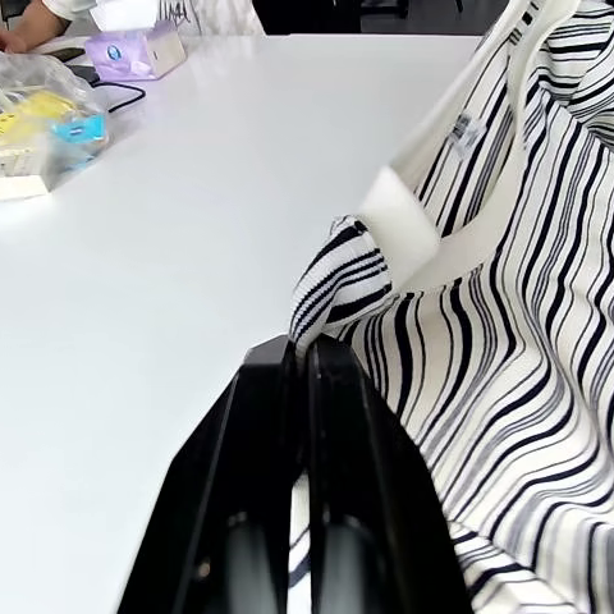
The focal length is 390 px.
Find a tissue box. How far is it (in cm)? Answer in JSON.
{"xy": [136, 54], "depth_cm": 59.1}
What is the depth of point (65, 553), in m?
0.18
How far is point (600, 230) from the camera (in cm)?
23.2
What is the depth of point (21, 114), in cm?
42.2
